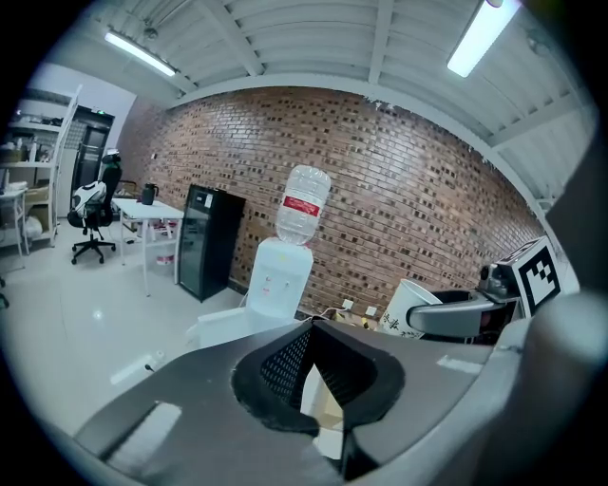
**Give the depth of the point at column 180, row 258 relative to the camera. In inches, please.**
about 43.3 inches

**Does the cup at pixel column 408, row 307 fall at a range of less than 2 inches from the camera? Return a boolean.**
false

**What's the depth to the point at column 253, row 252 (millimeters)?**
about 1382 millimeters

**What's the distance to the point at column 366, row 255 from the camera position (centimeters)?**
about 118.4 centimeters

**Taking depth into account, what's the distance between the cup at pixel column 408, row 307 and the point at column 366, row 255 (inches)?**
about 44.2 inches

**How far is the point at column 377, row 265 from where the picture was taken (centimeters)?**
about 117.6 centimeters

